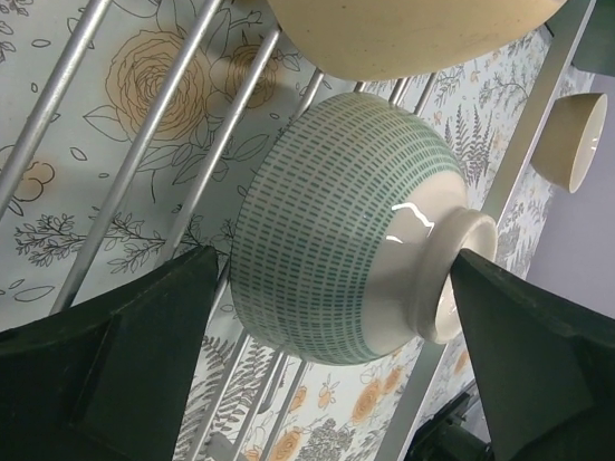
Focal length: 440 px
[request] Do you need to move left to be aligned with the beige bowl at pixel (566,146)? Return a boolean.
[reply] False
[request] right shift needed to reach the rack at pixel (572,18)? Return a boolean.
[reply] True
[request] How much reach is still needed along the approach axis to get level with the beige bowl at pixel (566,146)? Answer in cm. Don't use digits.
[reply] Twenty-six centimetres.
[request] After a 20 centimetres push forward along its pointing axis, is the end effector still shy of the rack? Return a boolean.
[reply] False
